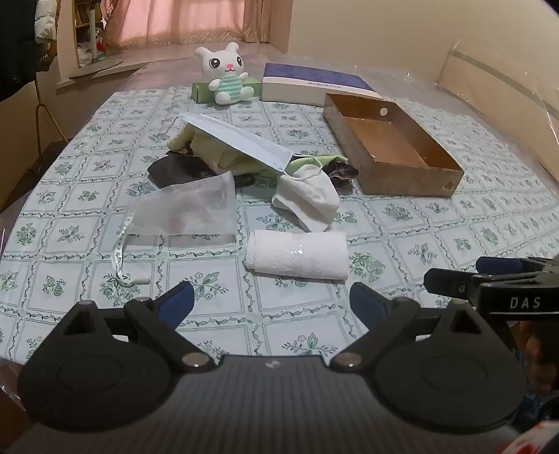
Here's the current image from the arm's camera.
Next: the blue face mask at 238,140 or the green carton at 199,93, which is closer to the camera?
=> The blue face mask
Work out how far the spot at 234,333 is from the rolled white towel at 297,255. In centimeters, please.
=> 11.0 cm
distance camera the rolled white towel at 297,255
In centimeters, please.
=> 29.0 cm
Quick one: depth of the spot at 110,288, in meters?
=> 0.254 m
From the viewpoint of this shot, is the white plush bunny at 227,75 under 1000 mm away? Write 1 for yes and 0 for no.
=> 1
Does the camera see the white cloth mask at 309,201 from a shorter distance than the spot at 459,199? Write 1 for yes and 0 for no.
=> 1
